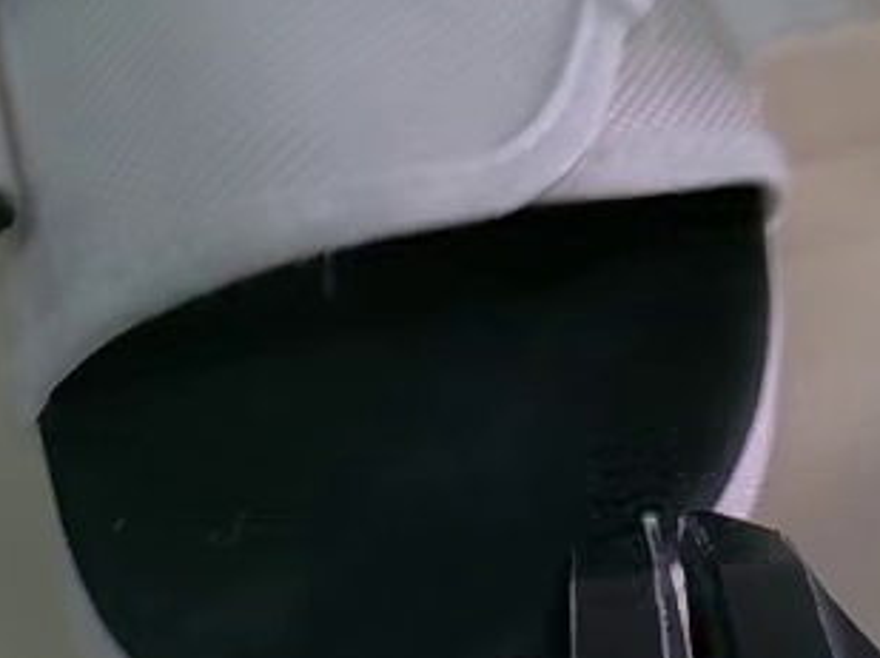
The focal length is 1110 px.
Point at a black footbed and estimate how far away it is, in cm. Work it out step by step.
Location: (311, 588)
Endpoints: (78, 564), (757, 394)
Size in pixels = sqrt((757 - 78)^2 + (564 - 394)^2) = 700 px
True size: about 7.4 cm
Distance from the camera = focal length * true size / size in pixels = 1110 * 7.4 / 700 = 11.7 cm
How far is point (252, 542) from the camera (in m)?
0.11
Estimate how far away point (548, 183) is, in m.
0.11
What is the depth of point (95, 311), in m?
0.12
